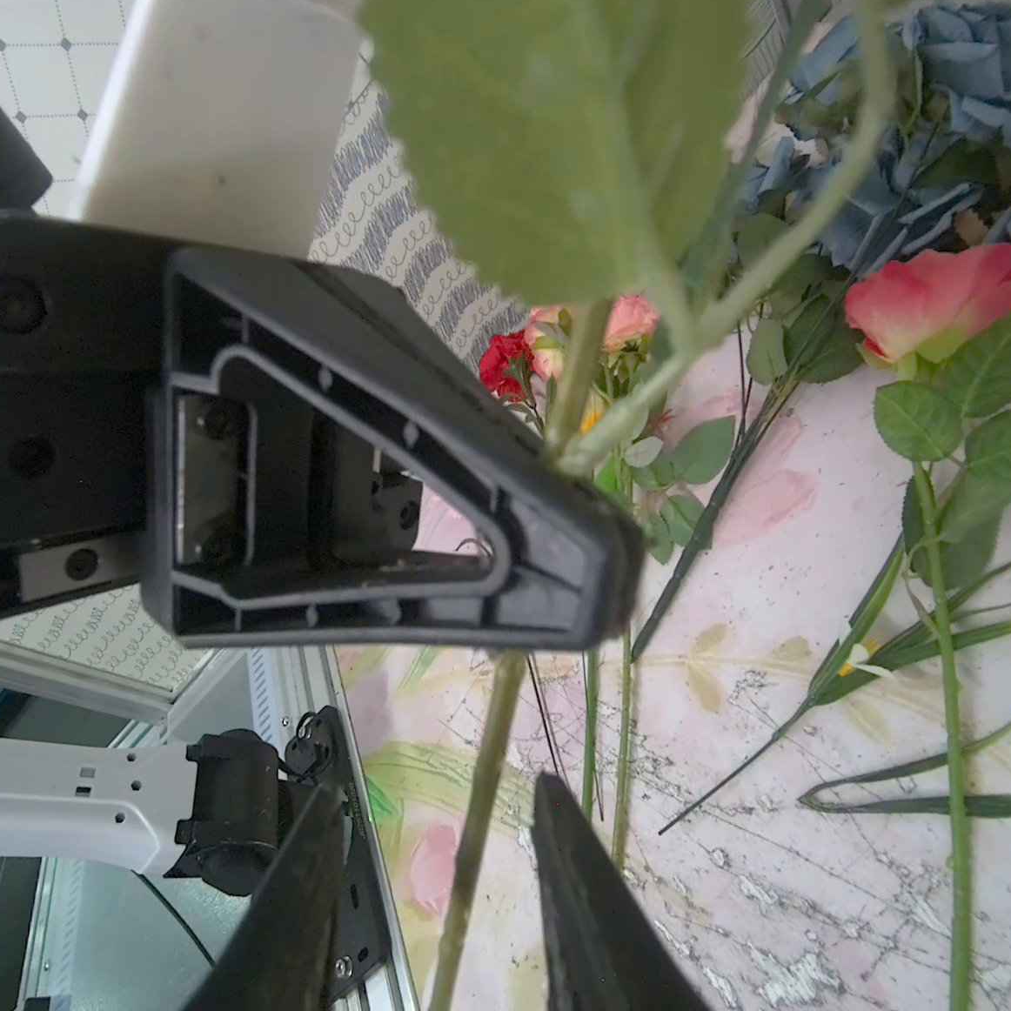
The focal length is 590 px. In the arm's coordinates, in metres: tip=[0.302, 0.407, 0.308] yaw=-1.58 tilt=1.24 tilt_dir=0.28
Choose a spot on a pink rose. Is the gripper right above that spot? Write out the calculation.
Pink rose: at (928, 302)
Going straight down, the gripper lands at: (829, 927)
Error right in the picture ≈ 0.150 m
Error up in the picture ≈ 0.239 m
Picture right, in the arm's axes = (cos(yaw), sin(yaw)) = (cos(-1.58), sin(-1.58)) = (-0.009, -1.000)
Picture up, in the arm's axes = (-sin(yaw), cos(yaw)) = (1.000, -0.009)
Move = error right × picture right + error up × picture up = 0.150 × (-0.009, -1.000) + 0.239 × (1.000, -0.009) = (0.238, -0.152) m
New position = tip + move = (0.302, 0.407) + (0.238, -0.152) = (0.540, 0.255) m
Length of the move = √(0.238² + (-0.152)²) = 0.282 m
Lined up (within 0.02 m)? 0.282 ≥ 0.02, so no
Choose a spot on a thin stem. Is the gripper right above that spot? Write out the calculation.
Thin stem: at (922, 479)
Going straight down, the gripper lands at: (829, 927)
Error right in the picture ≈ 0.113 m
Error up in the picture ≈ 0.170 m
Picture right, in the arm's axes = (cos(yaw), sin(yaw)) = (cos(-1.58), sin(-1.58)) = (-0.009, -1.000)
Picture up, in the arm's axes = (-sin(yaw), cos(yaw)) = (1.000, -0.009)
Move = error right × picture right + error up × picture up = 0.113 × (-0.009, -1.000) + 0.170 × (1.000, -0.009) = (0.169, -0.115) m
New position = tip + move = (0.302, 0.407) + (0.169, -0.115) = (0.471, 0.292) m
Length of the move = √(0.169² + (-0.115)²) = 0.204 m
Lined up (within 0.02 m)? 0.204 ≥ 0.02, so no
